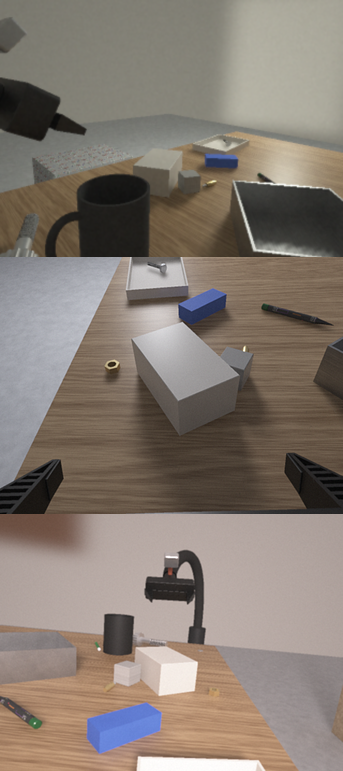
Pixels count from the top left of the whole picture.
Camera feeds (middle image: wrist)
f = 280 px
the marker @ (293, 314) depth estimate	488 mm.
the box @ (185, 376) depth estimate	312 mm.
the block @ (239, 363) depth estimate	358 mm.
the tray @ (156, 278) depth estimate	637 mm.
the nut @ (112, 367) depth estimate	425 mm.
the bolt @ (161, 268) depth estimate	645 mm.
